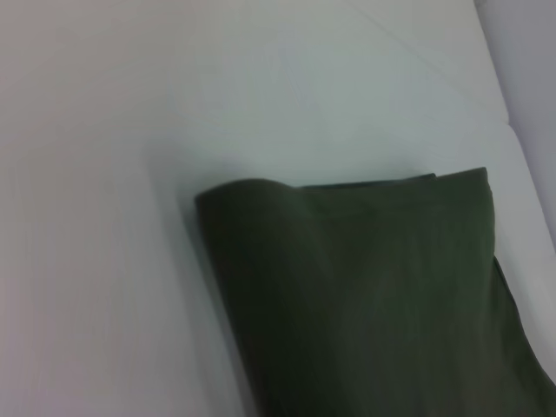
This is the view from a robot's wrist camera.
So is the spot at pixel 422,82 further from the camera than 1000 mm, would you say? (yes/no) No.
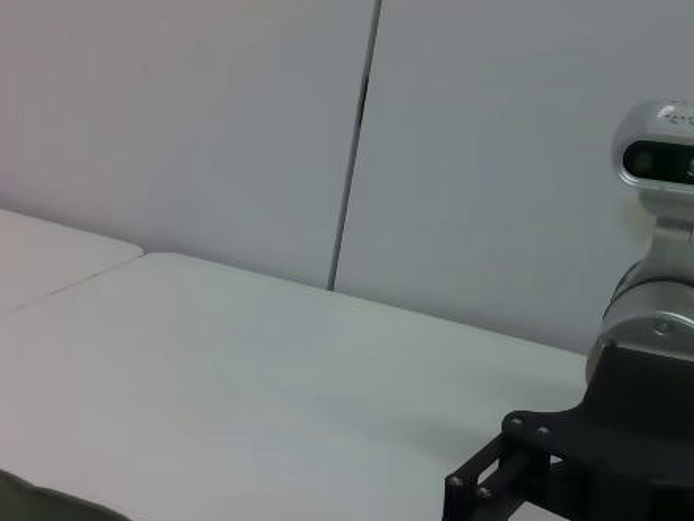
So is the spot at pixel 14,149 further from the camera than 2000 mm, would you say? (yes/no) No.
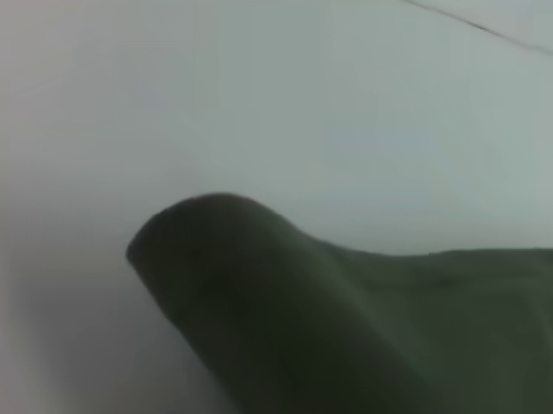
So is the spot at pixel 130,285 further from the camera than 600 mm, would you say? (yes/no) No.
